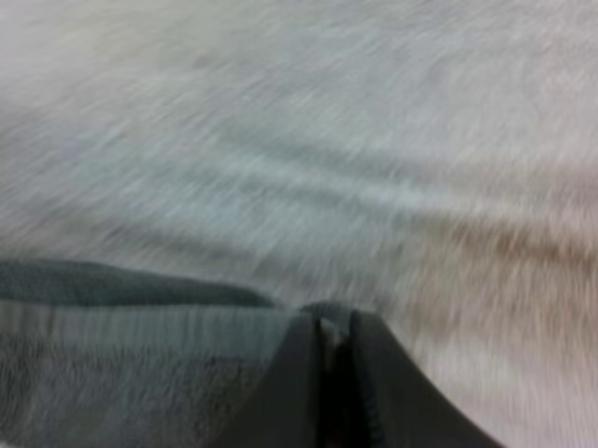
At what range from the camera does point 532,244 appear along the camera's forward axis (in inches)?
9.88

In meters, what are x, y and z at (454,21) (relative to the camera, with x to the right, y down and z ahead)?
(0.071, -0.101, 0.273)

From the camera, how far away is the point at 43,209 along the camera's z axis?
35.1 cm

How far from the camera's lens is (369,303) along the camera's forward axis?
0.899 ft

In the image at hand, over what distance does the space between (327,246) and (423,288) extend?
0.169ft

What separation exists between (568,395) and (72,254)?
275 millimetres

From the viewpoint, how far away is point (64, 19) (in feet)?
1.17

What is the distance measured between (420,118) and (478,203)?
5.0 cm

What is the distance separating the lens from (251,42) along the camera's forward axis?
31.3 cm

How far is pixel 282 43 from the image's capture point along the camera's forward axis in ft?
1.00

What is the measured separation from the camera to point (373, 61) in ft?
0.94

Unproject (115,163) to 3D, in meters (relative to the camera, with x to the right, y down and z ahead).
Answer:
(-0.112, -0.041, 0.336)

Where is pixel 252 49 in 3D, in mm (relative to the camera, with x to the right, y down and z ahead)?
(-29, -101, 312)

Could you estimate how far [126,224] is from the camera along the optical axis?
33.0 cm

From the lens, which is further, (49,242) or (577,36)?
(49,242)

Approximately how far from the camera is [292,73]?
0.989 ft

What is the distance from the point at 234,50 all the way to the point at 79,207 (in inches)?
5.16

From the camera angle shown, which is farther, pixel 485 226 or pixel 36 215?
pixel 36 215

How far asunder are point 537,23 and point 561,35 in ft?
0.04

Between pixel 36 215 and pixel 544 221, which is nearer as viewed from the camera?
pixel 544 221

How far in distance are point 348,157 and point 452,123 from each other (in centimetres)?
5.2
